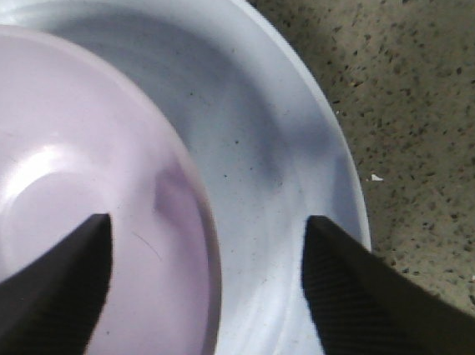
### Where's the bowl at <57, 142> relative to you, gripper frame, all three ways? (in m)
0.05 meters left; 0.02 meters up; 0.04 meters forward

